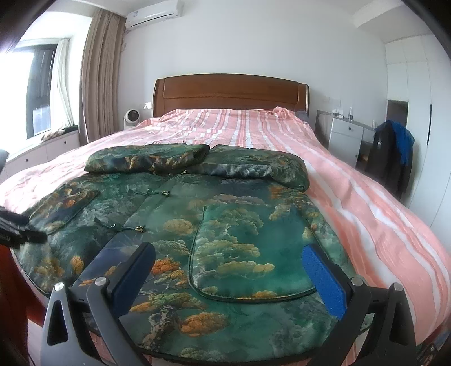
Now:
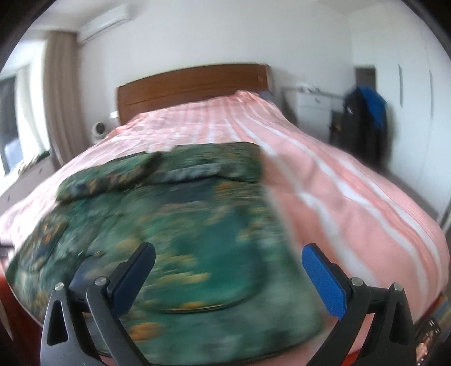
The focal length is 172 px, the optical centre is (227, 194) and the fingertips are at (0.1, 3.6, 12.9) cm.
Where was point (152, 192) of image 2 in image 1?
[200, 180]
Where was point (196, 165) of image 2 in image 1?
[246, 164]
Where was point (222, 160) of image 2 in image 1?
[274, 164]
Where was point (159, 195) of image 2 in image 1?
[210, 185]
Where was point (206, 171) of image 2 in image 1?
[258, 171]
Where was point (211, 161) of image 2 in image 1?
[261, 163]
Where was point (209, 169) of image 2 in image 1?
[262, 170]
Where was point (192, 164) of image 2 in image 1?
[242, 163]
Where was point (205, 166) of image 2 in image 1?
[258, 167]
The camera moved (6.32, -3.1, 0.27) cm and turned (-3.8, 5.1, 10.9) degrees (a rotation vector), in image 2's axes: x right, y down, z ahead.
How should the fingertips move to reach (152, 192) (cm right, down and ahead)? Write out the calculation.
In image 1: (200, 180)
Lens distortion: too large to triangulate
Estimated depth ≈ 32.0 cm
Right of the camera ≈ -15.1 cm
Down from the camera ≈ -0.5 cm
From the fingertips = (right, down, depth) - fingertips = (-15.1, -0.5, 32.0) - (0.1, 3.6, 12.9) = (-15.2, -4.1, 19.1) cm
Between the fingers? no
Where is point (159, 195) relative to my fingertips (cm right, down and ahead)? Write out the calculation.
In image 1: (210, 185)
Lens distortion: too large to triangulate
Estimated depth ≈ 30.6 cm
Right of the camera ≈ -12.8 cm
Down from the camera ≈ 0.2 cm
From the fingertips = (right, down, depth) - fingertips = (-12.8, 0.2, 30.6) - (0.1, 3.6, 12.9) = (-12.9, -3.4, 17.7) cm
Between the fingers? no
